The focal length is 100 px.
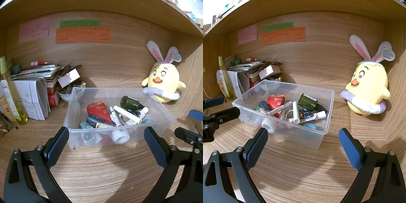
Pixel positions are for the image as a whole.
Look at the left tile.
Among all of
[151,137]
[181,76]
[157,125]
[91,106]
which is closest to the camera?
[151,137]

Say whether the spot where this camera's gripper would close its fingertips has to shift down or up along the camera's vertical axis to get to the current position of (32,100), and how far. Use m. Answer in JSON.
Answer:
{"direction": "up", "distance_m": 0.036}

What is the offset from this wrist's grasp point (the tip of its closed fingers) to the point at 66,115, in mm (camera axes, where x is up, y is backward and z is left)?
(6, -56, 78)

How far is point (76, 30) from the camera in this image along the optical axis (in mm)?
269

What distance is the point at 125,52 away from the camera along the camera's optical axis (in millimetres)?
352

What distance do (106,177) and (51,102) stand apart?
0.905 feet

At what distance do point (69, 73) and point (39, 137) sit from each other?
0.715 feet

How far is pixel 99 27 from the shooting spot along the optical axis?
27.7 centimetres

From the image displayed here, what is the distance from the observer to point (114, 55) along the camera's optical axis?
35.3 cm

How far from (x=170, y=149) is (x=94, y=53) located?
1.206 ft

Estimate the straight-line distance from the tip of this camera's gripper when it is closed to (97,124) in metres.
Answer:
0.09

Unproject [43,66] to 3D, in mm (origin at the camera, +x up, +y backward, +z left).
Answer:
(123, -277, 205)

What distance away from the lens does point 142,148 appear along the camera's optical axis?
20.5cm

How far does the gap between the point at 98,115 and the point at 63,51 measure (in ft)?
0.88

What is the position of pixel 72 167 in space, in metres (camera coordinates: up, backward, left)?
(-0.139, -0.161, 0.063)

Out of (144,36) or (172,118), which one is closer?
(172,118)

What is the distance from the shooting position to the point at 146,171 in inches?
5.97

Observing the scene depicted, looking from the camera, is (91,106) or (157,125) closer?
(157,125)

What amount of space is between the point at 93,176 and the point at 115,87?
368 mm

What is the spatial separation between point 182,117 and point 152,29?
0.41m

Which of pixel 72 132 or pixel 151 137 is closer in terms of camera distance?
pixel 151 137

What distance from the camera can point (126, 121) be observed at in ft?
0.90

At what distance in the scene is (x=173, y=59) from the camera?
1.000 feet

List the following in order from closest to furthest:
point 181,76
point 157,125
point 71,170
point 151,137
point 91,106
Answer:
point 151,137, point 71,170, point 157,125, point 91,106, point 181,76

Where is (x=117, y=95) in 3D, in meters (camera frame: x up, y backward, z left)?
(0.020, -0.313, -0.053)

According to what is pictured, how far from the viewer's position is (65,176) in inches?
5.52

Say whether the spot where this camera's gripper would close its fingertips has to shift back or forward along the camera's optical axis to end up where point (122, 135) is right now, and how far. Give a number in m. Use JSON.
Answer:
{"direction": "forward", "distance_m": 0.057}
